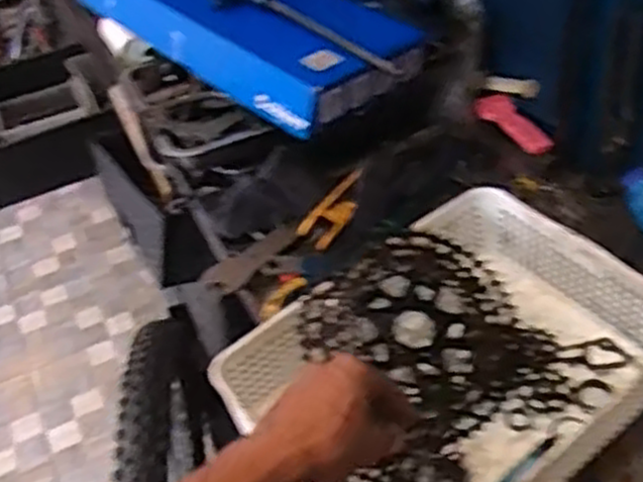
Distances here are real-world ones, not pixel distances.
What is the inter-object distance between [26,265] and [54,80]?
809 mm

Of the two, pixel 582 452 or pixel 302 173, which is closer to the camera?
pixel 582 452

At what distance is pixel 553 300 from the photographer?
0.769 metres

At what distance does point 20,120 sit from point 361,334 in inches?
40.28

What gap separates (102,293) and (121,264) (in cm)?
10.3

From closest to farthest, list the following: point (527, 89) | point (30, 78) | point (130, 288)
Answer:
point (527, 89) → point (30, 78) → point (130, 288)

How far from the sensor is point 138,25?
1.048 metres

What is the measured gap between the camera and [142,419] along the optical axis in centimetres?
94.8

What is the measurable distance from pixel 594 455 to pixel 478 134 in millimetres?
485

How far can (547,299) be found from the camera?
0.767 m

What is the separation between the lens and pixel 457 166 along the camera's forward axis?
98.3 centimetres

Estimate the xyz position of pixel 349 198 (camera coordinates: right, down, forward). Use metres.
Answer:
(0.032, -0.047, 0.903)

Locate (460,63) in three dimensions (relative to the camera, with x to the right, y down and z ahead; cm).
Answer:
(17.3, -22.0, 98.9)

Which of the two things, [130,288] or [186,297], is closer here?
[186,297]

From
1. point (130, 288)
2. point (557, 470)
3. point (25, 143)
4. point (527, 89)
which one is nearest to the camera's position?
point (557, 470)

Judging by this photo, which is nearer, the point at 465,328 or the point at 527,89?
the point at 465,328

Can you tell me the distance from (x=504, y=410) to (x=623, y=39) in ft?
1.260

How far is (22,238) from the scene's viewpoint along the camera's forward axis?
2.303 metres

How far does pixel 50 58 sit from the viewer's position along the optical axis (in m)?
1.613

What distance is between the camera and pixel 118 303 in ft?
6.670

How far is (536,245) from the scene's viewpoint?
2.489 feet

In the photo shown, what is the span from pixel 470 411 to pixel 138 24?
664 mm

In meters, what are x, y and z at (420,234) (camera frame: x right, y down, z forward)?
(0.092, -0.006, 0.746)
